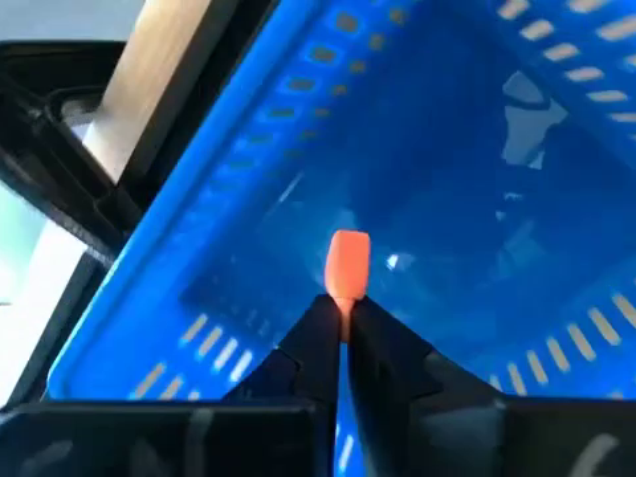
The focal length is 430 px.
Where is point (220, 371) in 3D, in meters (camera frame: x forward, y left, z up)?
(0.146, 0.033, -0.046)

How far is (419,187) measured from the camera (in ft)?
0.401

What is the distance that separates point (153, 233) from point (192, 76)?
51 mm

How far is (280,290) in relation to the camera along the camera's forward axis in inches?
5.78

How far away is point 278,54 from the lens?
7.2 centimetres

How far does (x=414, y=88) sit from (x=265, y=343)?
0.326 feet

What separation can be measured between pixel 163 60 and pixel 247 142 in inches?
2.21

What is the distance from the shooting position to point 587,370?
11.5 centimetres

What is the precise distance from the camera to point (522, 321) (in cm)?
12.6

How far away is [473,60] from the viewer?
107 millimetres

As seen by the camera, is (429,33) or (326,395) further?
(429,33)

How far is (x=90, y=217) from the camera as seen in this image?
0.388 feet

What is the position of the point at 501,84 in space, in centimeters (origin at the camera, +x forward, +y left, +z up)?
(10.8, -4.6, 3.8)

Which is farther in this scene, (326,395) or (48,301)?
(48,301)

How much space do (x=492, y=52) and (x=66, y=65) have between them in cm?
12.5

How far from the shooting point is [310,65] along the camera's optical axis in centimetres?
8.4

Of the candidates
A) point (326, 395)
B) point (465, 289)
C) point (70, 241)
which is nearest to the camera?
point (326, 395)

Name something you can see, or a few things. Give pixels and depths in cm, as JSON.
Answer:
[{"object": "blue bin", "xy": [517, 199], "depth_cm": 11.7}]
